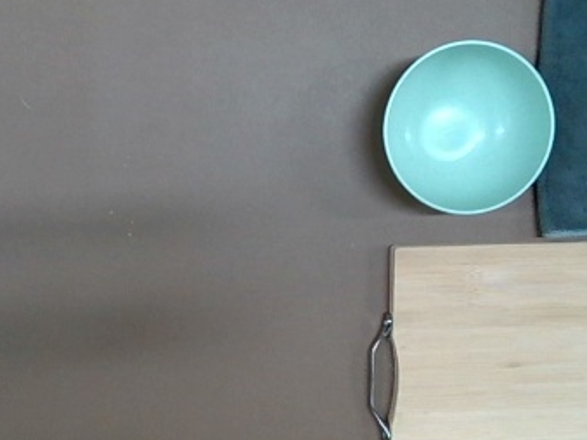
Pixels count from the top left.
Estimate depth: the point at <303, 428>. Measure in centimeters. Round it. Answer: 60
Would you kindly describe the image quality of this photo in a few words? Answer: Slightly soft, with muted lighting
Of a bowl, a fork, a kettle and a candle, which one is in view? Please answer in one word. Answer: Bowl
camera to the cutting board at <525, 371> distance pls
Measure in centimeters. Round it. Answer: 60
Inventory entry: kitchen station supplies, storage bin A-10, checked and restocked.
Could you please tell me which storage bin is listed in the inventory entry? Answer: Storage bin A-10
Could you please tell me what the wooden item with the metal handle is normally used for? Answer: Chopping and slicing food
